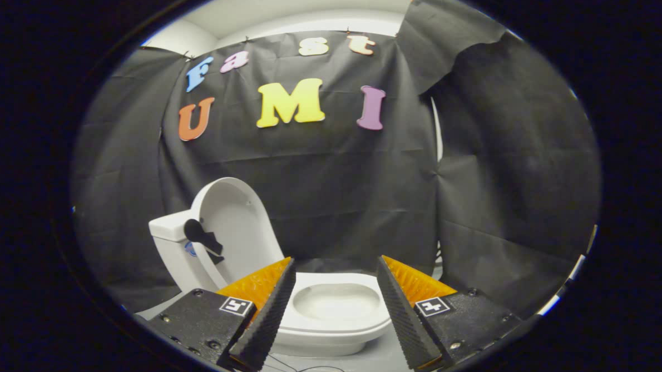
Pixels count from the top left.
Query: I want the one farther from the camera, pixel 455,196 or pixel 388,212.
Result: pixel 388,212
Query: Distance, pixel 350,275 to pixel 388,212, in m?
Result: approximately 0.614 meters
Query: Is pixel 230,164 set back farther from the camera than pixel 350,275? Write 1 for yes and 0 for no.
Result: 1
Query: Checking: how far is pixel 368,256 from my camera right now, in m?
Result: approximately 1.075 meters
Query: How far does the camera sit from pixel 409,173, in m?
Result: approximately 0.969 meters
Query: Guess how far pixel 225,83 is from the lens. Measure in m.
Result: approximately 0.861 meters
